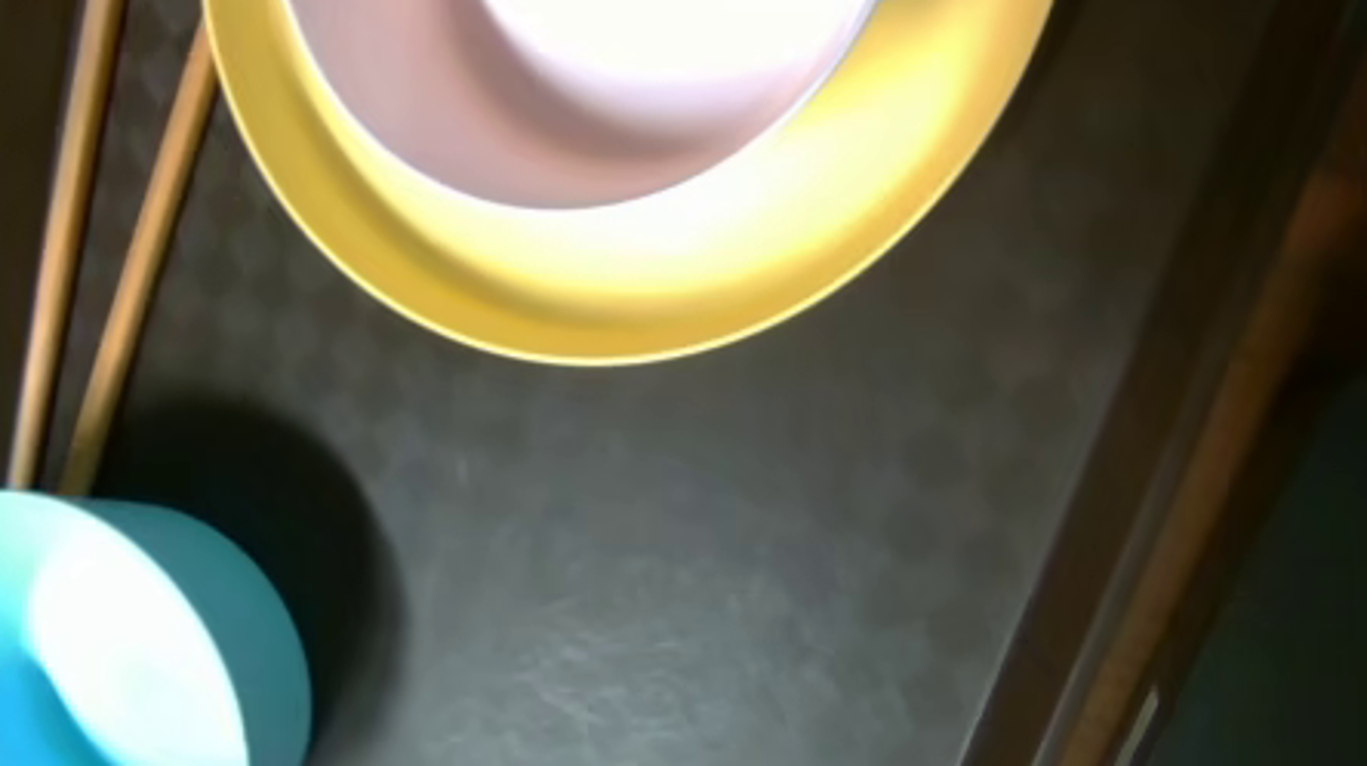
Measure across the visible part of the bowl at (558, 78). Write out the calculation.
Physical span ≈ 9.6 cm
Opposite edges: (327, 81), (820, 81)
Span in pixels = 820 - 327 = 493 px
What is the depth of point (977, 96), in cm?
19.3
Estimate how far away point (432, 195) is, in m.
0.233
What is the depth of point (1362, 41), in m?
0.188
